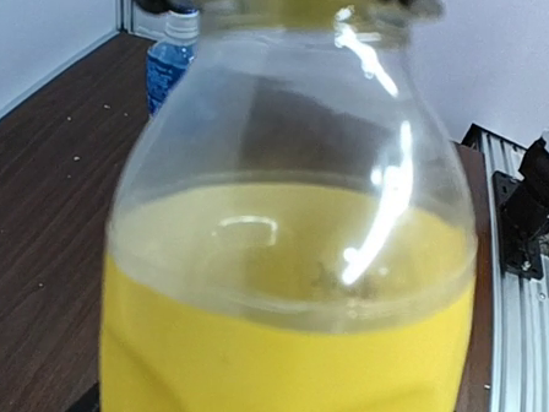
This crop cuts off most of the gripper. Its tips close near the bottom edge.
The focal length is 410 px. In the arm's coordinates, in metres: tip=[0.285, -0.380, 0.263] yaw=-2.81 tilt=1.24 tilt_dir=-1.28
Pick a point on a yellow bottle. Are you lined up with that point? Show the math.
Yellow bottle: pixel (288, 302)
Where the gripper would land if lowered straight down: (261, 392)
Gap right in the image ≈ -0.004 m
Gap up in the image ≈ -0.004 m
Image right, in the arm's axes = (cos(yaw), sin(yaw)) = (cos(-2.81), sin(-2.81)) = (-0.946, -0.326)
Image up, in the arm's axes = (-sin(yaw), cos(yaw)) = (0.326, -0.946)
Move = gap right × image right + gap up × image up = -0.004 × (-0.946, -0.326) + (-0.004) × (0.326, -0.946) = (0.002, 0.005) m
Goal = tip + move = (0.285, -0.380) + (0.002, 0.005) = (0.287, -0.375) m
Distance to move = √(0.002² + 0.005²) = 0.005 m
Lined up (within 0.02 m)? 0.005 < 0.02, so yes
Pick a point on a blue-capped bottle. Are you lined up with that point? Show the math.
Blue-capped bottle: pixel (168, 59)
Where the gripper would land if lowered straight down: (261, 392)
Gap right in the image ≈ -0.076 m
Gap up in the image ≈ 0.302 m
Image right, in the arm's axes = (cos(yaw), sin(yaw)) = (cos(-2.81), sin(-2.81)) = (-0.946, -0.326)
Image up, in the arm's axes = (-sin(yaw), cos(yaw)) = (0.326, -0.946)
Move = gap right × image right + gap up × image up = -0.076 × (-0.946, -0.326) + 0.302 × (0.326, -0.946) = (0.170, -0.261) m
Goal = tip + move = (0.285, -0.380) + (0.170, -0.261) = (0.455, -0.641) m
Distance to move = √(0.170² + (-0.261)²) = 0.311 m
Lined up (within 0.02 m)? 0.311 ≥ 0.02, so no
